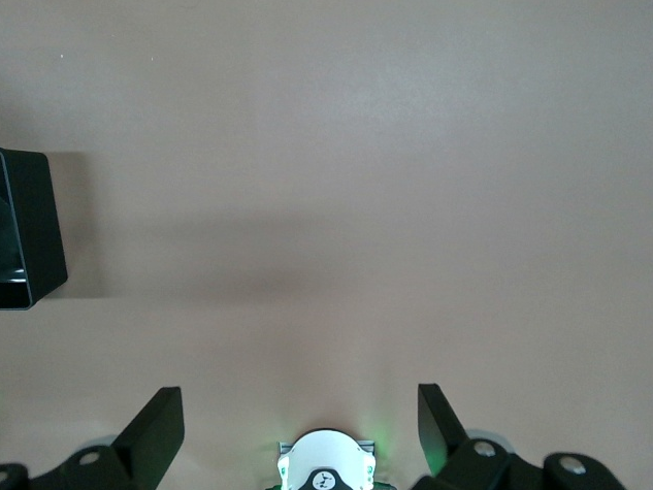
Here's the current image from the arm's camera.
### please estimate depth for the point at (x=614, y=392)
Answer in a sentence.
Seen from the camera, the point at (x=614, y=392) lies at a depth of 72.9 centimetres.

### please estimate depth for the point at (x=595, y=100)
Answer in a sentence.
Seen from the camera, the point at (x=595, y=100) lies at a depth of 61.2 centimetres.

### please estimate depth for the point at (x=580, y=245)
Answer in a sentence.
Seen from the camera, the point at (x=580, y=245) lies at a depth of 66.6 centimetres.

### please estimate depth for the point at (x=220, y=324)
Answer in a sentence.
Seen from the camera, the point at (x=220, y=324) lies at a depth of 71.3 centimetres.

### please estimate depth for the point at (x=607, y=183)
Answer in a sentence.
Seen from the camera, the point at (x=607, y=183) lies at a depth of 64.1 centimetres.

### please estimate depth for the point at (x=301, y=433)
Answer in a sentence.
Seen from the camera, the point at (x=301, y=433) lies at a depth of 76.4 centimetres.

